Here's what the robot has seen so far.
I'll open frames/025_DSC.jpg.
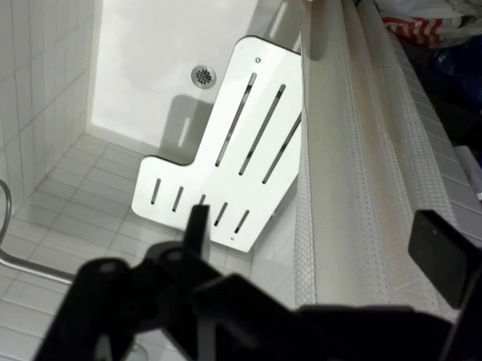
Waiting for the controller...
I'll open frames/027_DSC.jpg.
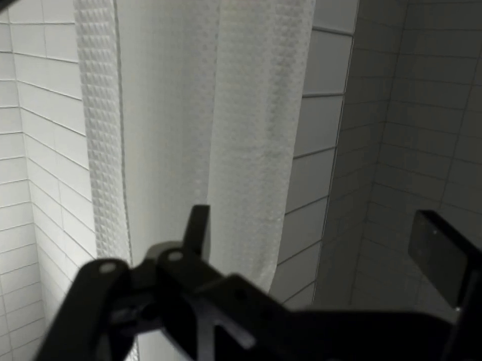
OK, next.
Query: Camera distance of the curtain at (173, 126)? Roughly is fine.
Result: About 0.3 metres.
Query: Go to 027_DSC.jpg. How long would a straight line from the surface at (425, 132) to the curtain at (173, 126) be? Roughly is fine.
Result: About 1.1 metres.
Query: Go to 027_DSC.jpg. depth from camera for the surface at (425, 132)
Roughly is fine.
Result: About 1.1 metres.
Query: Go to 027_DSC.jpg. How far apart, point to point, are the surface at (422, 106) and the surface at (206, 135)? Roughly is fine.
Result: About 1.0 metres.
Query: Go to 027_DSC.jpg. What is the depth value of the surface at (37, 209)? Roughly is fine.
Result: About 1.1 metres.
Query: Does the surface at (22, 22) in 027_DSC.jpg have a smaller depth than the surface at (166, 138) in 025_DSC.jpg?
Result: Yes.
